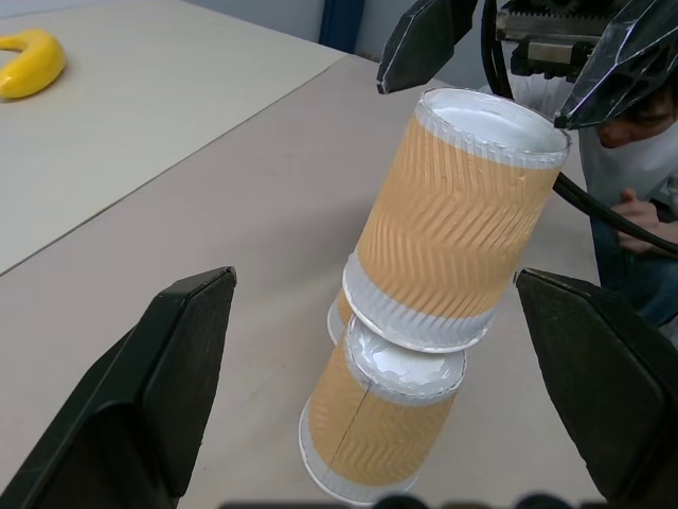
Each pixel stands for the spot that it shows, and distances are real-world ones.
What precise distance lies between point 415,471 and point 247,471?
7.8 cm

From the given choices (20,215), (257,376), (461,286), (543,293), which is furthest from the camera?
(20,215)

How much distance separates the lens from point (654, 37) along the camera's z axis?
0.102 meters

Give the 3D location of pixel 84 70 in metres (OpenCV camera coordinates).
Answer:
(-0.298, -0.219, 0.485)

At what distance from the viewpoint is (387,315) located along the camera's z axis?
0.155 meters

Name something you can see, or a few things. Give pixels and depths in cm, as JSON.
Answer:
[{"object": "person", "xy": [637, 158], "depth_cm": 88.0}]

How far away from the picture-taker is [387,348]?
165 mm

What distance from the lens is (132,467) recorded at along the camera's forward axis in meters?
0.061

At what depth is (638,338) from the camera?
0.217 ft

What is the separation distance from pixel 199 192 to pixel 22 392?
0.635 ft

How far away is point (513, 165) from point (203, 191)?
0.285 metres

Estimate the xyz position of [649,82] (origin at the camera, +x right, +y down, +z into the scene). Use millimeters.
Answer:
(85, -47, 111)

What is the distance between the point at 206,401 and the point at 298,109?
0.473m

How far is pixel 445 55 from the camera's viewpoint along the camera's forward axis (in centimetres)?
16.5

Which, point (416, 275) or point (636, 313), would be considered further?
point (416, 275)

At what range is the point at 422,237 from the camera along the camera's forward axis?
0.453 feet

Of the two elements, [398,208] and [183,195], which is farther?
[183,195]

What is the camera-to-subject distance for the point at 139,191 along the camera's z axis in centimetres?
33.6
